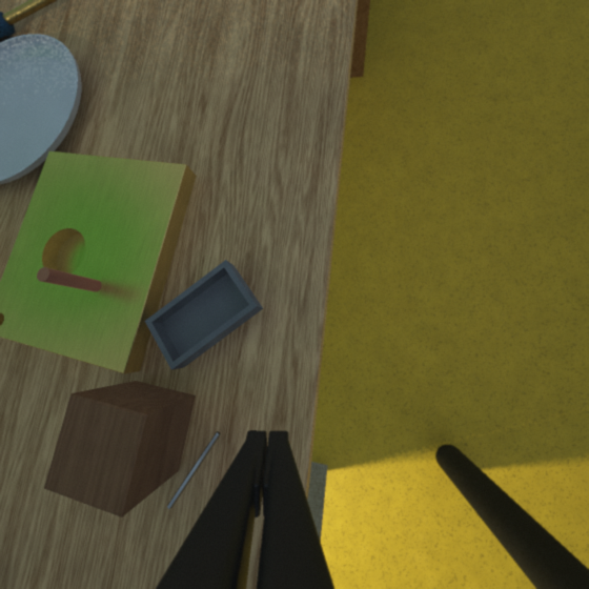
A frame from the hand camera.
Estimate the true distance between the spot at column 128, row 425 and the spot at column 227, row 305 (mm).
83
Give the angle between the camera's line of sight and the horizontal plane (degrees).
76
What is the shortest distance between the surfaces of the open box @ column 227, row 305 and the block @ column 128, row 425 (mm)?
15
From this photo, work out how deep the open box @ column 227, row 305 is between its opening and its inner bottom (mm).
10
